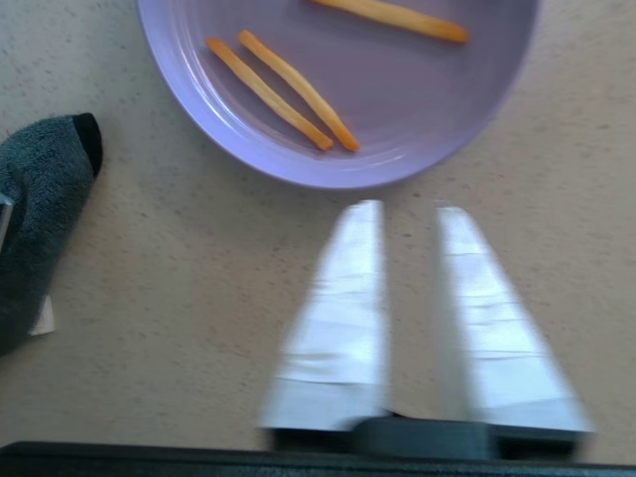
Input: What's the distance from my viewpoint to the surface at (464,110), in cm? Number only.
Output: 22.6
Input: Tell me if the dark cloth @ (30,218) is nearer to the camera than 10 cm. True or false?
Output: false
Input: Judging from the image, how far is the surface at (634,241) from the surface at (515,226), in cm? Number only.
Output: 7.6
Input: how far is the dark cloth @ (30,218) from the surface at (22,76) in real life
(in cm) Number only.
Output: 8.3
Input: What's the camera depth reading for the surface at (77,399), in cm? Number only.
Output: 30.5
